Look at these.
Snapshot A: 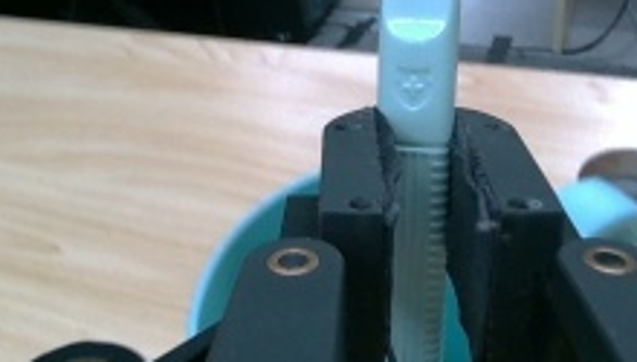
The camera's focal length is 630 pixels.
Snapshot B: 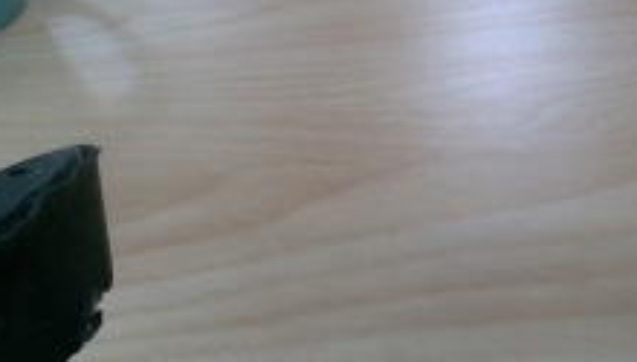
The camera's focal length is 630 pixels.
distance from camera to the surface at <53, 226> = 3 inches.
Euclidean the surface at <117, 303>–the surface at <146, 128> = 3 inches.
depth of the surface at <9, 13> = 11 inches.
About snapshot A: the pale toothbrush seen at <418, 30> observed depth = 4 inches.
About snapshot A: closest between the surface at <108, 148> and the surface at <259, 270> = The surface at <259, 270>.
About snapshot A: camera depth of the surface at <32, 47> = 18 inches.
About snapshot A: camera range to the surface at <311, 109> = 14 inches.
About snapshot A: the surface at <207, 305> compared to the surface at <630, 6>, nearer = The surface at <207, 305>.
